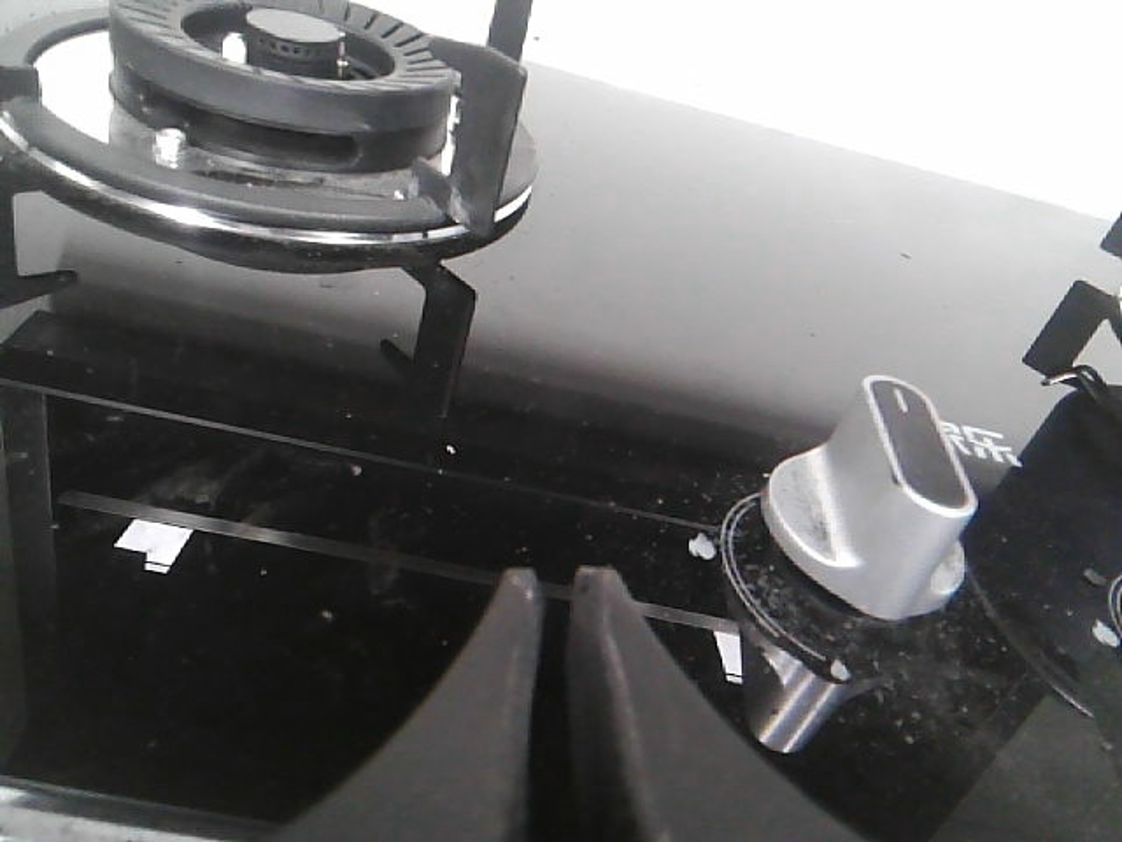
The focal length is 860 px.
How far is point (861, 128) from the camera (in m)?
0.58
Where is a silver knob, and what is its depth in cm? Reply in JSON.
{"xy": [870, 509], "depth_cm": 16.6}
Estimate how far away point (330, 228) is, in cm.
25.0
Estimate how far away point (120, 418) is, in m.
0.18
